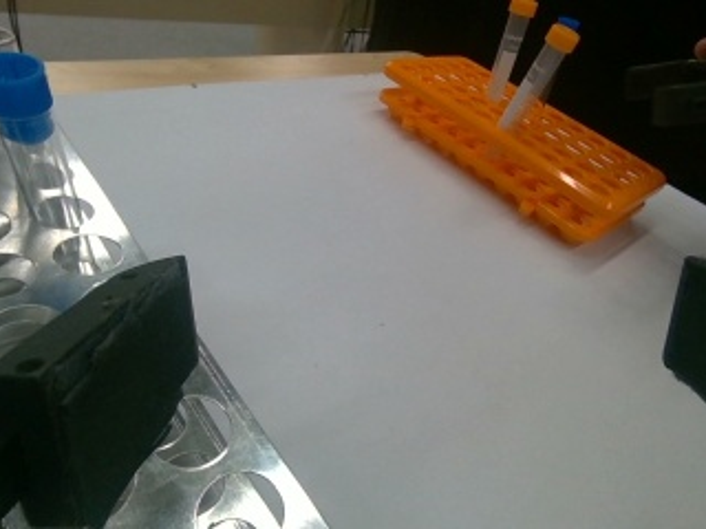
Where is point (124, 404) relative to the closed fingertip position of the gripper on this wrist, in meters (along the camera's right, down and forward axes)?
(-0.048, 0.018, -0.041)

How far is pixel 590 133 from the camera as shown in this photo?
42.2cm

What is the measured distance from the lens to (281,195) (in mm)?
327

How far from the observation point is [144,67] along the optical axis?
0.466 meters

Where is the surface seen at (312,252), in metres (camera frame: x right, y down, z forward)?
(-0.024, -0.007, 0.291)

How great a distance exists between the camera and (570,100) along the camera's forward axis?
112.5cm

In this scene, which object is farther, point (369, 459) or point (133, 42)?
point (133, 42)

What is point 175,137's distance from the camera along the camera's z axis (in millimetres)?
350

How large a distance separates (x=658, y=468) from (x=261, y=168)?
0.299 meters

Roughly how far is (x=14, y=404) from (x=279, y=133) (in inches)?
13.96

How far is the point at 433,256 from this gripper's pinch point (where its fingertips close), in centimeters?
20.7

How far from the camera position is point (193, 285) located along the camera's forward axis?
250mm

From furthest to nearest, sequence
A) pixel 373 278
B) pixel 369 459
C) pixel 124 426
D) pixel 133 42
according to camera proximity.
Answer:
1. pixel 133 42
2. pixel 373 278
3. pixel 369 459
4. pixel 124 426

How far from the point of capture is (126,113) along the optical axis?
0.358m

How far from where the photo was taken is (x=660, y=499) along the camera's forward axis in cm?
21.6

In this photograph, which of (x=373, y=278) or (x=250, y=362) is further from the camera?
(x=373, y=278)

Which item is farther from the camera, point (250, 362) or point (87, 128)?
point (87, 128)

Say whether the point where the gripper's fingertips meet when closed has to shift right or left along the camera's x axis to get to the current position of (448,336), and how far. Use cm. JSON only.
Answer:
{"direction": "right", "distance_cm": 3.8}

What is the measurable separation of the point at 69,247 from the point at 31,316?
29 mm

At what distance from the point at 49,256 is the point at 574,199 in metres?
0.318

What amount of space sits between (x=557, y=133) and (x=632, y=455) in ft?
0.894

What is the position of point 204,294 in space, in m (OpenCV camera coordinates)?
(-0.075, 0.015, 0.247)

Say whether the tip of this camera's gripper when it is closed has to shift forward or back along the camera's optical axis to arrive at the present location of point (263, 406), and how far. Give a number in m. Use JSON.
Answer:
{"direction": "forward", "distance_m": 0.097}

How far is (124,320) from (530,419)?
0.707 feet

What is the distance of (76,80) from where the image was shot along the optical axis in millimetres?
416

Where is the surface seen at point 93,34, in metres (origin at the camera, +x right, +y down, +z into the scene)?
(-0.739, -0.660, 1.403)

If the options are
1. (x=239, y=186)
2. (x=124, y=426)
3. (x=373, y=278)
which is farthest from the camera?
(x=239, y=186)
